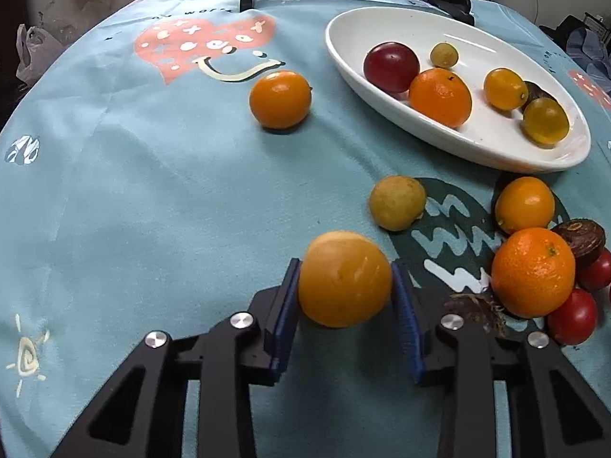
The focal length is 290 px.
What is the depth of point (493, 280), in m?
0.126
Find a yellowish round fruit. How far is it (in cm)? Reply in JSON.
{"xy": [397, 202], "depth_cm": 13.6}
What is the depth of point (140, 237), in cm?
12.0
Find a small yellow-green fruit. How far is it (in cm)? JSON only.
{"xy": [444, 55], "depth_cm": 24.3}
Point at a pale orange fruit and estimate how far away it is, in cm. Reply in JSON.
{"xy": [345, 279], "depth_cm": 9.7}
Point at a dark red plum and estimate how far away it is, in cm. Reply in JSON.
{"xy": [391, 66], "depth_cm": 18.5}
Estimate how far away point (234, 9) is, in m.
0.317
